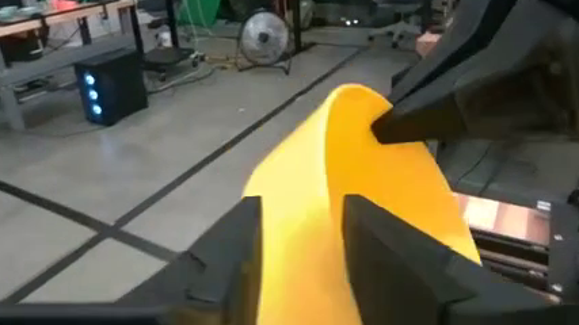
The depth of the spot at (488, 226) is 27.1 inches.
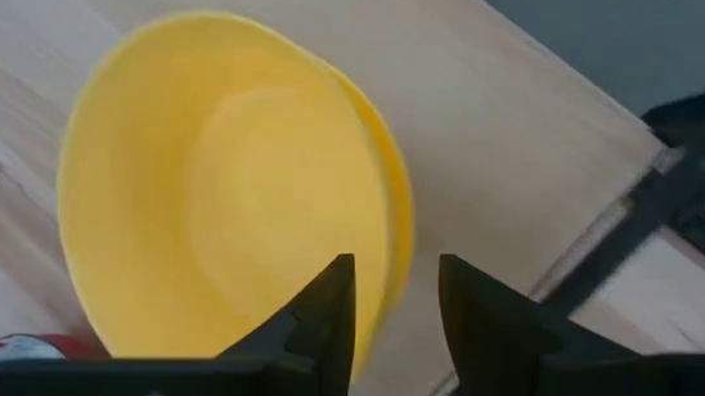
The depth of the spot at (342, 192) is 5.8 inches.
